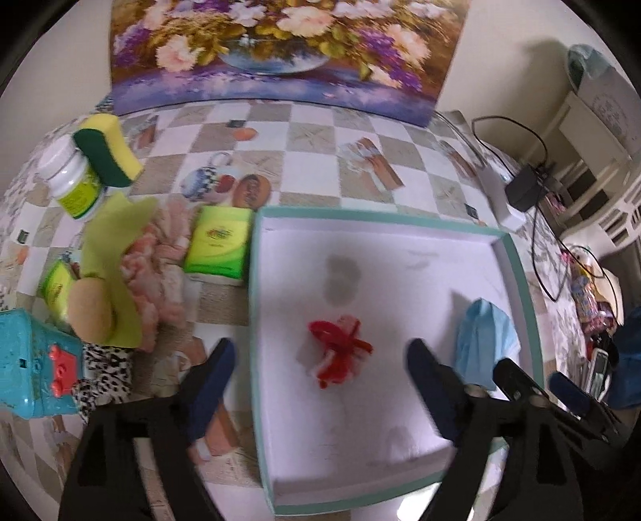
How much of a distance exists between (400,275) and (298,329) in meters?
0.10

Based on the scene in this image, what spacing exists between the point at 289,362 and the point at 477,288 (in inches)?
8.30

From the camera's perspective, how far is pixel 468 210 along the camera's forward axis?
282mm

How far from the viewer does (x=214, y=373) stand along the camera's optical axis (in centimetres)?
8.0

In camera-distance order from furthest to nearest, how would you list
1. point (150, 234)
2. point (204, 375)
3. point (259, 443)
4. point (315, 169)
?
point (315, 169) → point (150, 234) → point (259, 443) → point (204, 375)

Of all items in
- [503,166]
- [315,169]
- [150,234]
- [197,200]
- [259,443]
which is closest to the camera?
[259,443]

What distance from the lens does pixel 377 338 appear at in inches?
7.55

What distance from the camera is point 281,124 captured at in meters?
0.28

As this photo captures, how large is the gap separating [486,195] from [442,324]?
251 millimetres

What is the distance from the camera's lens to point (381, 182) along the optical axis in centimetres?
26.4

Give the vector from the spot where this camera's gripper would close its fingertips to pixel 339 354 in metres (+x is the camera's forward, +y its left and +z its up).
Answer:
(0.027, -0.014, -0.018)

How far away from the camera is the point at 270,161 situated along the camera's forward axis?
0.25 meters

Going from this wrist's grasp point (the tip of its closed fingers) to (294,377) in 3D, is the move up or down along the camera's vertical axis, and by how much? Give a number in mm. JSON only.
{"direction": "down", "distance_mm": 40}

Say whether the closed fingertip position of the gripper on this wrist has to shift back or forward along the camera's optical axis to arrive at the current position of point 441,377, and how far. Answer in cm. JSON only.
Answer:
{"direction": "back", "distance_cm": 5.4}

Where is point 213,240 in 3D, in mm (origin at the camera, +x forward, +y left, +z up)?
(181, 84, 28)

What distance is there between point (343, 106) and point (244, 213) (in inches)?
11.09

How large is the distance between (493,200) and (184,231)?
1.359 ft

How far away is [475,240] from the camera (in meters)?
0.25

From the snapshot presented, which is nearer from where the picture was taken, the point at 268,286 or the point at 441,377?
the point at 441,377

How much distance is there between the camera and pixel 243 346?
176 millimetres

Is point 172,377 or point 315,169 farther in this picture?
point 315,169

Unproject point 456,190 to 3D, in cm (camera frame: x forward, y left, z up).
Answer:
(29.1, -19.1, 11.9)

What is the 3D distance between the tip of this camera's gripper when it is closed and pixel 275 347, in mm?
59

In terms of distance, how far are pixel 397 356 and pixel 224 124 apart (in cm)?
34.4

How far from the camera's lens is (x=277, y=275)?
198 millimetres

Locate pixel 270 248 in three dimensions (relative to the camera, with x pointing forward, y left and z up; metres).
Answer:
(0.206, 0.042, 0.023)

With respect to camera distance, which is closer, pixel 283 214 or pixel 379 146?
pixel 283 214
